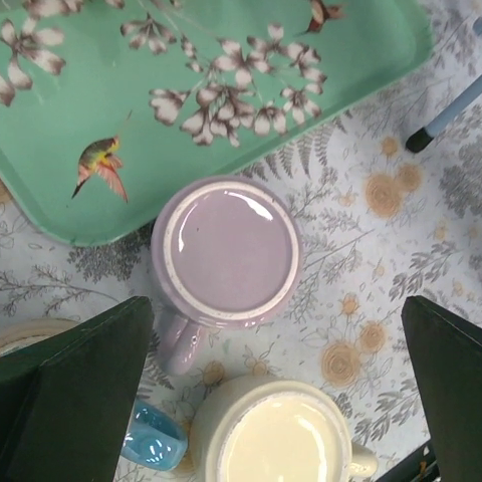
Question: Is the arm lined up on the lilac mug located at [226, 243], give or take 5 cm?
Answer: no

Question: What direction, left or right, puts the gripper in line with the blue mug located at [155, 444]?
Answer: left

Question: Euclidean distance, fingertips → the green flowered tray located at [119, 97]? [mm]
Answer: 275 mm

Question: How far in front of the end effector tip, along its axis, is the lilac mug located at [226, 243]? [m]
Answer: 0.100 m

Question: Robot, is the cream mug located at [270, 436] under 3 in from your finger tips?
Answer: no

